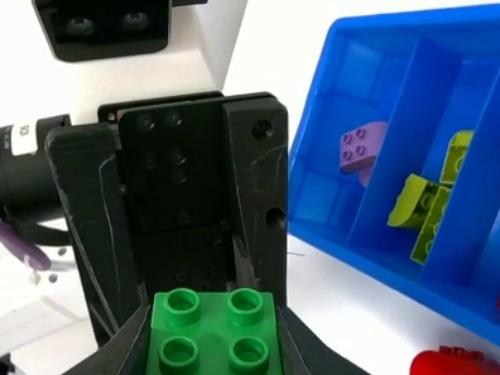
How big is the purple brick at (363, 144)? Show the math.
True span ≈ 3.8 cm
Edge pixels: (363, 125), (363, 168)
Apparent span = 168 - 125 = 43 px
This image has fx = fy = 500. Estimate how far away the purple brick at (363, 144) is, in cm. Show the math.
Depth = focal length · true span / apparent span = 500 · 3.8 / 43 = 44.2 cm
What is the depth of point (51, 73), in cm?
77.2
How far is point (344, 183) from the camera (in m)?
0.50
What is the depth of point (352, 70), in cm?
46.9
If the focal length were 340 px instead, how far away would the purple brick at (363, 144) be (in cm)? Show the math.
Depth = focal length · true span / apparent span = 340 · 3.8 / 43 = 30.0 cm
